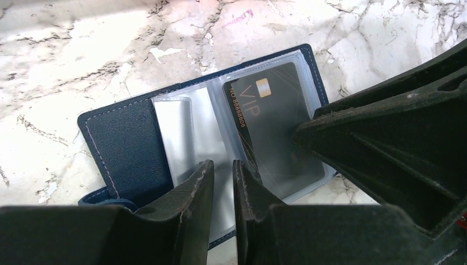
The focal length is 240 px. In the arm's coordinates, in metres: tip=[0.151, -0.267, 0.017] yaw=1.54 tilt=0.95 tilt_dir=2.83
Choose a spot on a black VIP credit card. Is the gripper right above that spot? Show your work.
Black VIP credit card: at (265, 94)
Going straight down, the gripper lands at: (219, 164)
Offset right in the image ≈ 0.032 m
Offset up in the image ≈ 0.047 m
Image right, in the arm's axes = (cos(yaw), sin(yaw)) = (cos(1.54), sin(1.54)) = (0.031, 1.000)
Image up, in the arm's axes = (-sin(yaw), cos(yaw)) = (-1.000, 0.031)
Move = offset right × image right + offset up × image up = 0.032 × (0.031, 1.000) + 0.047 × (-1.000, 0.031) = (-0.046, 0.033) m
New position = tip + move = (0.151, -0.267) + (-0.046, 0.033) = (0.105, -0.234) m
Distance to move = √((-0.046)² + 0.033²) = 0.057 m
Lined up (within 0.02 m)? 0.057 ≥ 0.02, so no
